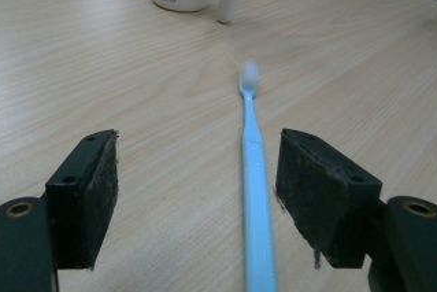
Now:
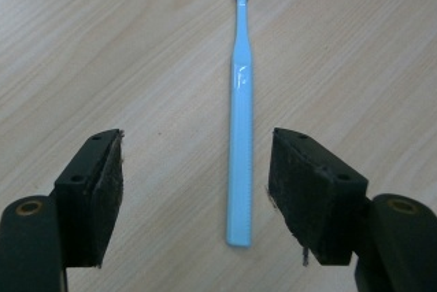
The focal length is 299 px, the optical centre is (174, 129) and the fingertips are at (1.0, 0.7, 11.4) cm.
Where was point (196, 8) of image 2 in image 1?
[207, 98]
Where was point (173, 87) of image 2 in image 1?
[181, 156]
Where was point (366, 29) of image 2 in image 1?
[363, 134]
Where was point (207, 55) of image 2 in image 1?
[217, 134]
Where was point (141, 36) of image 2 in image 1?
[153, 111]
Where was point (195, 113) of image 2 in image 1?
[204, 182]
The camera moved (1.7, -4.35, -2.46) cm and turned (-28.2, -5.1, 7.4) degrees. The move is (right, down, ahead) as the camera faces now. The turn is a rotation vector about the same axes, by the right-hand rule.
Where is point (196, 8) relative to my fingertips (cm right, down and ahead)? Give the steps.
Match in image 1: (207, 98)
Lens distortion: small
Without the rotation = (207, 98) rotated by (28.2, 5.1, -7.4) degrees = (228, -83)
Shift in y = -83 − 8 = -91 px
Pixels from centre = -83 − 129 = -212 px
Depth = (focal length × move down − pixels from centre × move ahead) / shift = (299 × (-4.35) − (-212) × (-2.46)) / (-91) = (-1300.65 − 521.52) / (-91) = -1822.17 / (-91) = 20.0 cm
Right of the camera = (x − centre x) × depth / focal length = (196 − 174) × 20.0 / 299 = 1.5 cm
Down from the camera = (y − centre y) × depth / focal length = (8 − 129) × 20.0 / 299 = -8.1 cm
Offset = (right, down, depth) − fingertips = (1.5, -8.1, 20.0) − (1.0, 0.7, 11.4) = (0.5, -8.8, 8.6) cm
Is that point where the fingertips would close? no
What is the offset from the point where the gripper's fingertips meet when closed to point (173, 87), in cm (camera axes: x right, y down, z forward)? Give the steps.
Match in image 1: (181, 156)
Lens distortion: small
Without the rotation = (181, 156) rotated by (28.2, 5.1, -7.4) degrees = (203, -1)
Shift in y = -1 − 87 = -88 px
Pixels from centre = -1 − 129 = -130 px
Depth = (focal length × move down − pixels from centre × move ahead) / shift = (299 × (-4.35) − (-130) × (-2.46)) / (-88) = (-1300.65 − 319.8) / (-88) = -1620.45 / (-88) = 18.4 cm
Right of the camera = (x − centre x) × depth / focal length = (173 − 174) × 18.4 / 299 = -0.1 cm
Down from the camera = (y − centre y) × depth / focal length = (87 − 129) × 18.4 / 299 = -2.6 cm
Offset = (right, down, depth) − fingertips = (-0.1, -2.6, 18.4) − (1.0, 0.7, 11.4) = (-1.1, -3.3, 7.0) cm
Is that point where the fingertips would close? no
